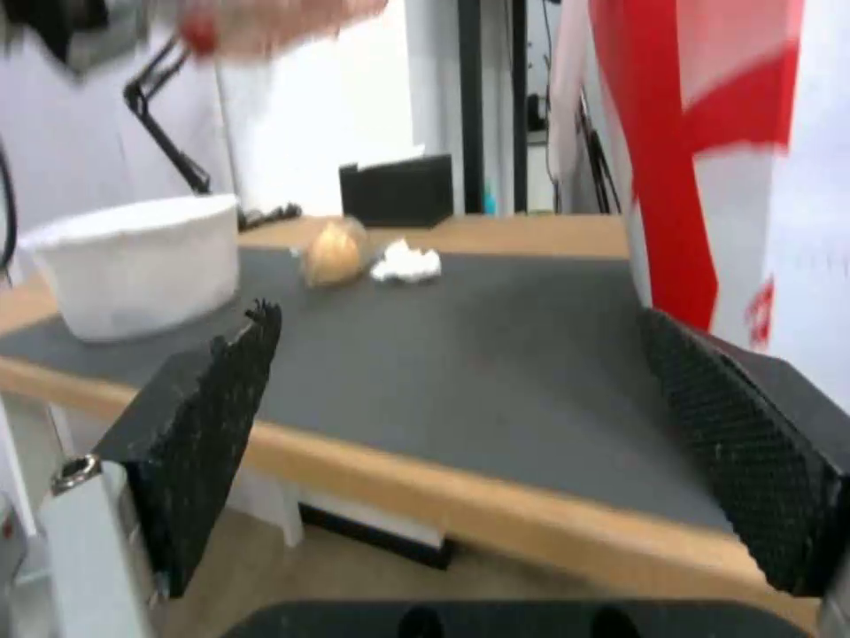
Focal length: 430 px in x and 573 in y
[request] Any idea how wide the crumpled tissue is? [cm]
[reply] Approximately 5.4 cm.
